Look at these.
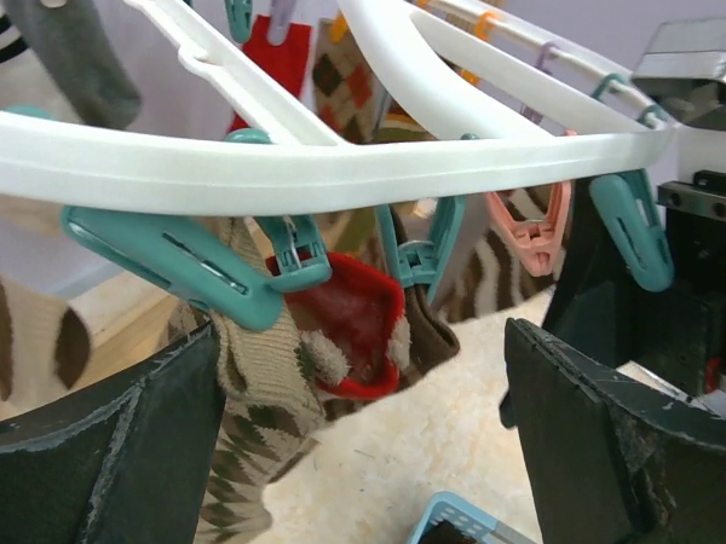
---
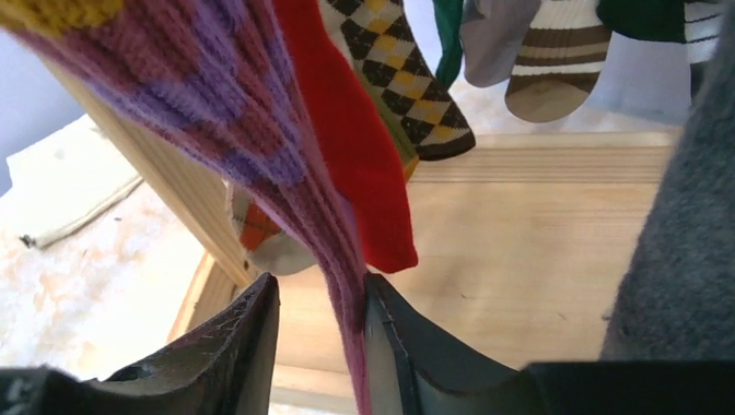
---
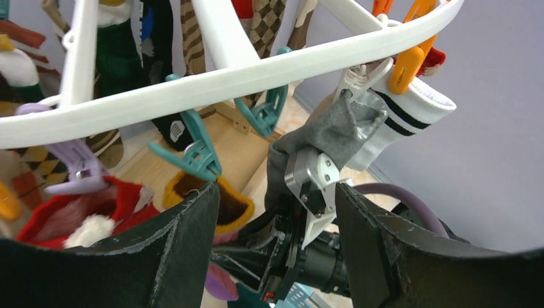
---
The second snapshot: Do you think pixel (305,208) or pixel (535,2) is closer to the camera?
pixel (305,208)

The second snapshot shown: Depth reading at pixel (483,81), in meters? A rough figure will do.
0.38 metres

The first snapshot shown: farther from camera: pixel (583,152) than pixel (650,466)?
yes

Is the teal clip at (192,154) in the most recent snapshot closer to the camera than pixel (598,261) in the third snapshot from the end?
yes

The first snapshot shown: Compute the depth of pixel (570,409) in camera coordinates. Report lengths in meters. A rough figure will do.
0.10 metres

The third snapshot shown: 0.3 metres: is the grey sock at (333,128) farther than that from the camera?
no

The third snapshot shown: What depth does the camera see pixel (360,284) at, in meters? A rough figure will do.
0.11 metres

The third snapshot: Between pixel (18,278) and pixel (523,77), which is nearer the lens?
pixel (18,278)

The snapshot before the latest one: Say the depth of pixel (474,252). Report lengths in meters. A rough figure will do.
0.41 metres

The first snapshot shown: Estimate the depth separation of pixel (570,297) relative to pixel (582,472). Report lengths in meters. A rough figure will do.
0.14 metres

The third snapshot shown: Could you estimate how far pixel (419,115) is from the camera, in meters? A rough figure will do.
0.22 metres

